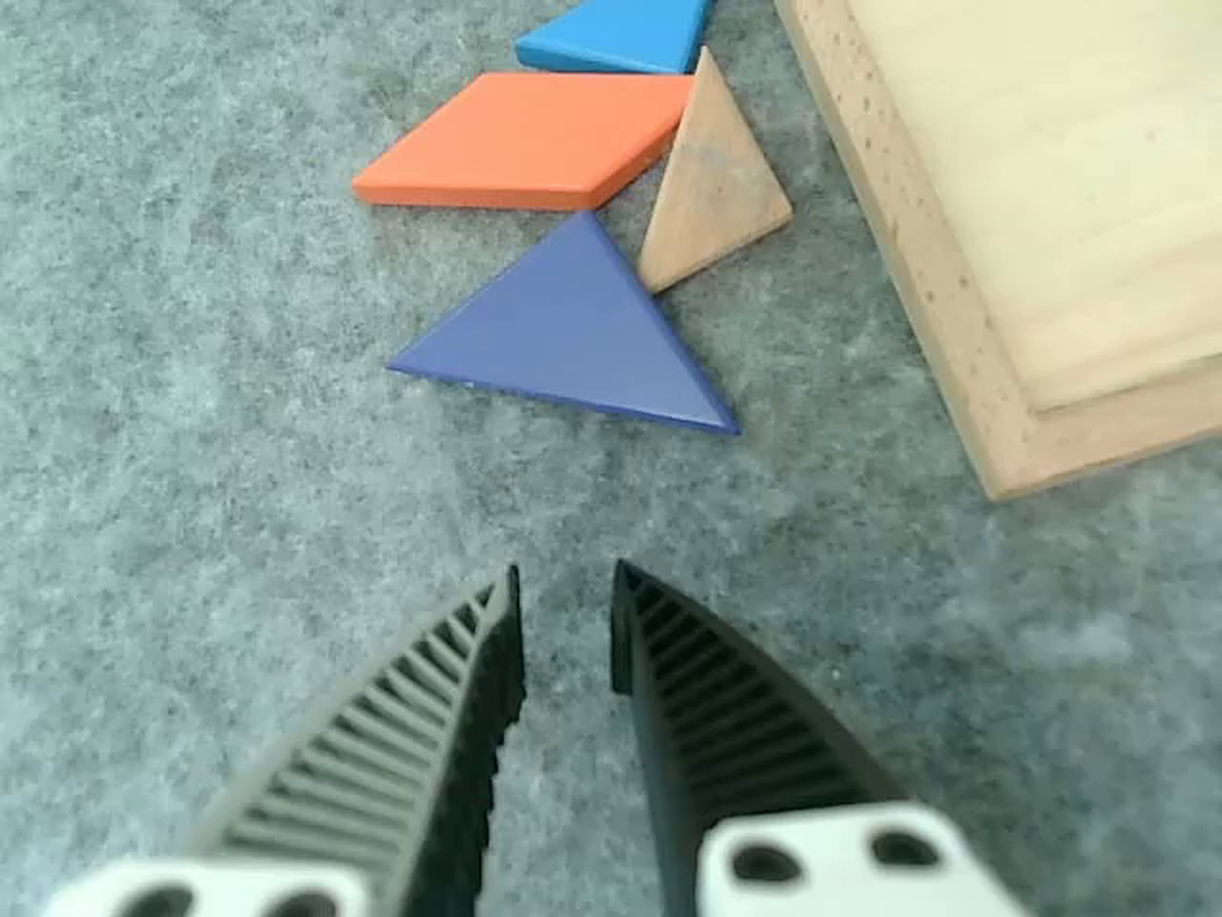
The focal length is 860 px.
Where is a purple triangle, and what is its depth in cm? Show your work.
Pixel: (568, 344)
Opposite edges: (562, 402), (597, 220)
Size in the image = √((597 − 562)² + (402 − 220)²) = 185 px
True size ≈ 3.3 cm
Distance = focal length × true size / size in the image = 860 × 3.3 / 185 = 15.3 cm
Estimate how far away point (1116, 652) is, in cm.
13.8
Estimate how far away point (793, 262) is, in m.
0.162
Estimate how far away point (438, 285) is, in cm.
17.3
